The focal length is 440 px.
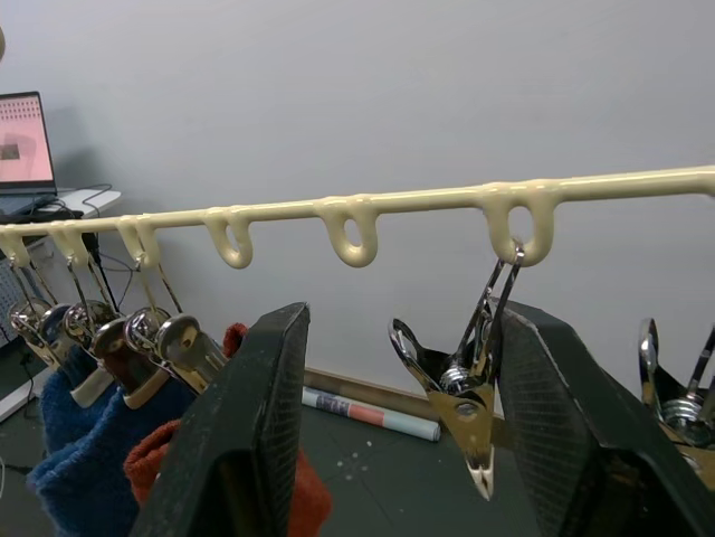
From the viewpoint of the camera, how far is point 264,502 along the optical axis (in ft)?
0.21

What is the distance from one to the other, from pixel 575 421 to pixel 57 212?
109.4cm

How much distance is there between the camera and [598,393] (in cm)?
6.6

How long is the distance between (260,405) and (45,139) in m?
1.15

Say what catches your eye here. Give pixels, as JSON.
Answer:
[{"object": "clip hanger", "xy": [359, 207]}]

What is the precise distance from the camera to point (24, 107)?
0.93 m

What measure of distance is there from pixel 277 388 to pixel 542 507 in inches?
1.95

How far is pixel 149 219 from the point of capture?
144 mm

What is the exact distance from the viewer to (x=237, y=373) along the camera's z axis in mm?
72

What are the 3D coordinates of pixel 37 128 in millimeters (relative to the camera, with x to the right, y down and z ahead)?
(-700, -299, 941)

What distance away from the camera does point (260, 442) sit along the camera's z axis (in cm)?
6.1

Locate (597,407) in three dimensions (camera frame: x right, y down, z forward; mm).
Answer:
(35, 21, 64)

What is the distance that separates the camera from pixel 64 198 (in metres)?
1.00

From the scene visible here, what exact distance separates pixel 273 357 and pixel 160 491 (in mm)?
25

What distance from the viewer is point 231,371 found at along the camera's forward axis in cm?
7.2
